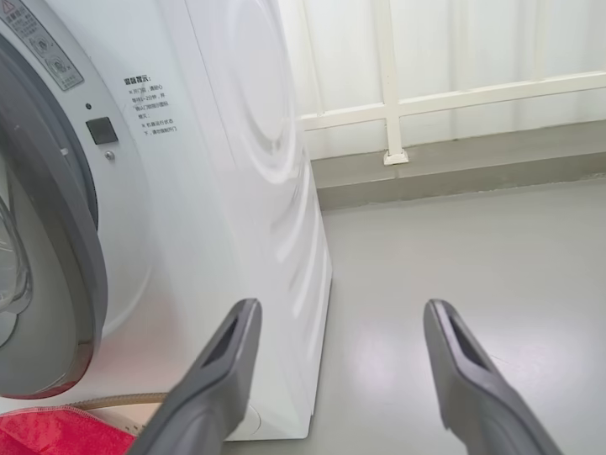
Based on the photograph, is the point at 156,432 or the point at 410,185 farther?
the point at 410,185

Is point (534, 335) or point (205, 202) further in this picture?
point (534, 335)

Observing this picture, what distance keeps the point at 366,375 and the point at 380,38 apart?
2.759 feet

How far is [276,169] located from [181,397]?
50.1cm

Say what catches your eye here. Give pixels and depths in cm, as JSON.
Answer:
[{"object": "warning sticker", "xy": [35, 39], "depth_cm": 35.1}, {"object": "white boxy washing machine", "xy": [229, 153], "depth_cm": 40.9}]

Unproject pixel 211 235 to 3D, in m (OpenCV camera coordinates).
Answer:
(-0.088, 0.008, 0.404)

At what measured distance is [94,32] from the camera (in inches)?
12.84

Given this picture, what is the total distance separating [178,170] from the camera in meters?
0.375

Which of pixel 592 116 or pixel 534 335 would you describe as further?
pixel 592 116

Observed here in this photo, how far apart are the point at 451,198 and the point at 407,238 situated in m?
0.221

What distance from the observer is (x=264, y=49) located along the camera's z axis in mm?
559

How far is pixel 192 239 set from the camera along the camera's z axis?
40.9 centimetres

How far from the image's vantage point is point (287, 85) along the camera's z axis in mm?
672

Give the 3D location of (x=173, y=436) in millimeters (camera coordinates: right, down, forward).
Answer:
(-20, 33, 64)

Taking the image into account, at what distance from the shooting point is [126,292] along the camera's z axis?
0.470 m

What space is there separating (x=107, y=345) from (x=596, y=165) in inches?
47.13

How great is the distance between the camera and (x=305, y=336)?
2.029ft

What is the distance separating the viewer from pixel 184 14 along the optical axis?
34.6 cm
